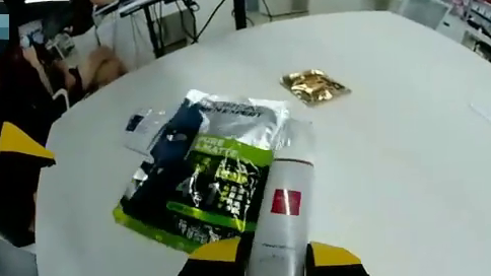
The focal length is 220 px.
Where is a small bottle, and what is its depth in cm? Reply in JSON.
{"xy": [276, 265], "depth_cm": 8.8}
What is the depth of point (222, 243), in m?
0.094
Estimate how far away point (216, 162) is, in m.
0.152
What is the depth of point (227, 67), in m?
0.285
